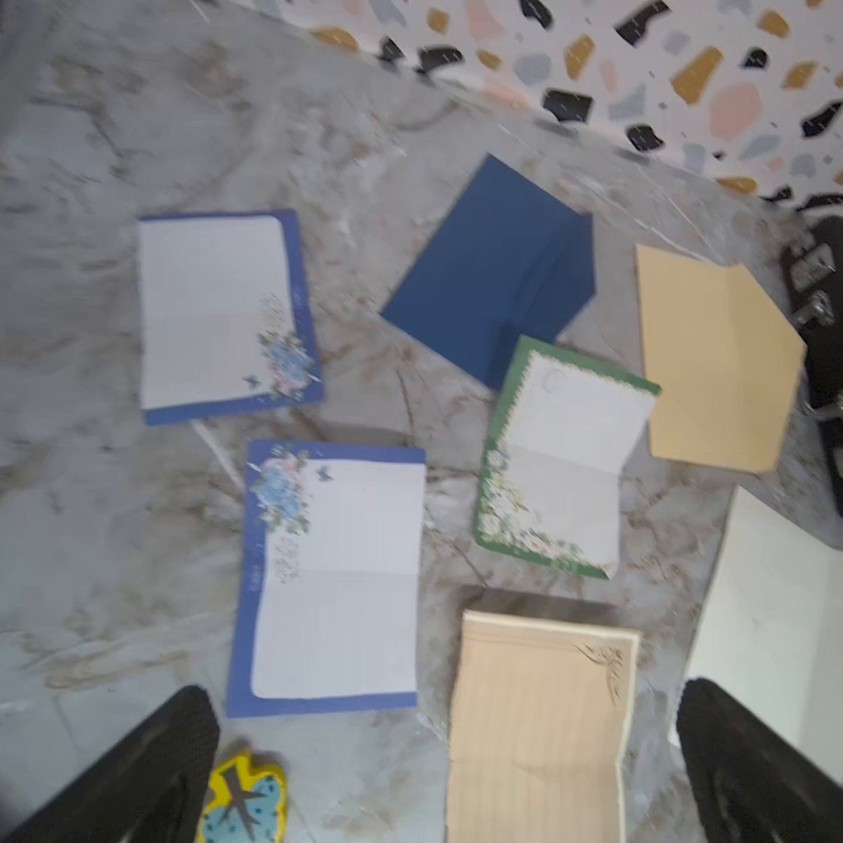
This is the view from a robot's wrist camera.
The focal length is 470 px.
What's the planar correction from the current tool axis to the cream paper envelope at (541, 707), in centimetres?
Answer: 6.9 right, then 22.7 down
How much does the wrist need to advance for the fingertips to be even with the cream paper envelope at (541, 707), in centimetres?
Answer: 16.0
